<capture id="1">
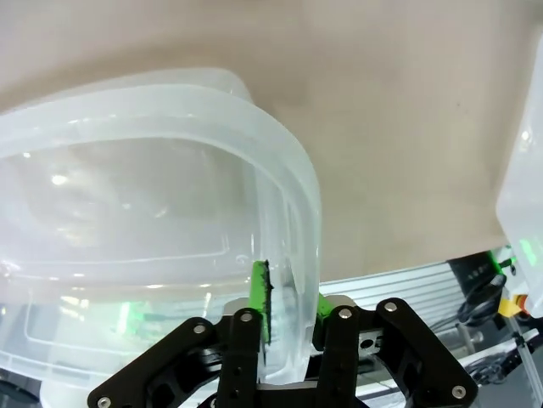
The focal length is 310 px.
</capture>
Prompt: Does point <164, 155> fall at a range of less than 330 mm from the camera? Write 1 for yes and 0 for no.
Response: 1

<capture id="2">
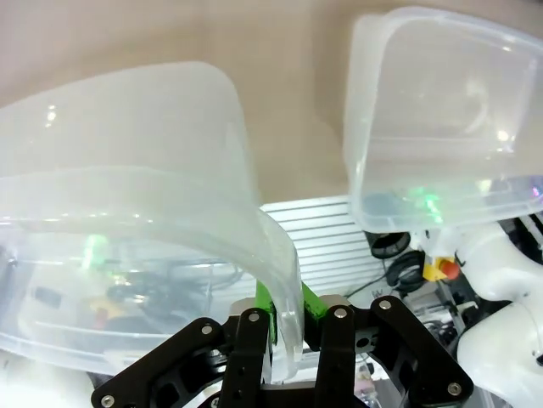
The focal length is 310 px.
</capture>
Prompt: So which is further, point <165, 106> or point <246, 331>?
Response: Point <165, 106>.

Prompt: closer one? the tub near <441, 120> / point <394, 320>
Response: Point <394, 320>.

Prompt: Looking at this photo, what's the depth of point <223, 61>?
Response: 264 mm.

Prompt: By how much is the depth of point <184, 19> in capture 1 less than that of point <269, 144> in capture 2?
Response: 202 mm.

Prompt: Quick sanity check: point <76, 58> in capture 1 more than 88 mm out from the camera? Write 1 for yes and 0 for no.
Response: 1

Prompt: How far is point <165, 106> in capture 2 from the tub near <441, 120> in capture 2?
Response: 313 mm.

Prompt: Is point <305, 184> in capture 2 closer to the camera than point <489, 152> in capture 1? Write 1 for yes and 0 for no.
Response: 0

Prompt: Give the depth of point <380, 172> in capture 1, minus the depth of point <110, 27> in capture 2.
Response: -34 mm.

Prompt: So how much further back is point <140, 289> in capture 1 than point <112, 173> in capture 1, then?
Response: 61 mm.

